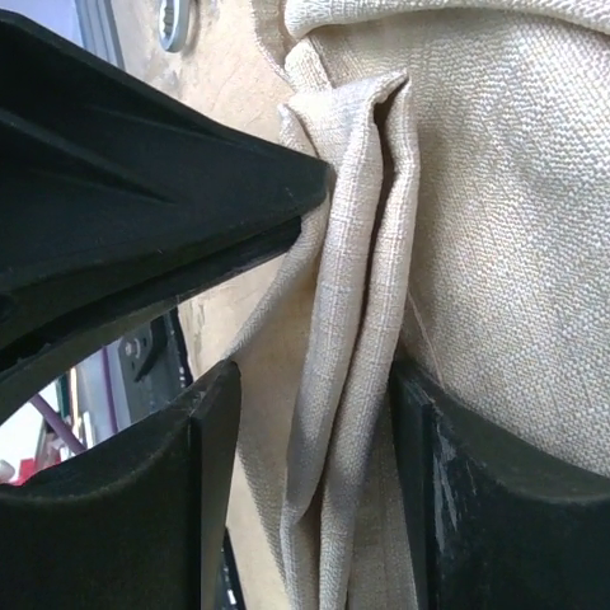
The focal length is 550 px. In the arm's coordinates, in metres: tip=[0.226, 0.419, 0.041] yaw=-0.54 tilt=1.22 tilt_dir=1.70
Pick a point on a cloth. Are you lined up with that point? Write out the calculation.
Cloth: at (547, 235)
Spot straight below the gripper: (314, 370)
Gap right in the image: about 0.057 m
Gap up in the image: about 0.034 m
Image right, in the arm's axes = (cos(yaw), sin(yaw)) = (cos(-0.54), sin(-0.54)) = (0.858, -0.514)
Image up, in the arm's axes = (-sin(yaw), cos(yaw)) = (0.514, 0.858)
Move = gap right * image right + gap up * image up = 0.057 * (0.858, -0.514) + 0.034 * (0.514, 0.858) = (0.066, 0.000) m
Goal = tip + move = (0.226, 0.419) + (0.066, 0.000) = (0.292, 0.419) m
Distance to move = sqrt(0.066^2 + 0.000^2) = 0.066 m
Lined up (within 0.02 m)? 0.066 >= 0.02, so no
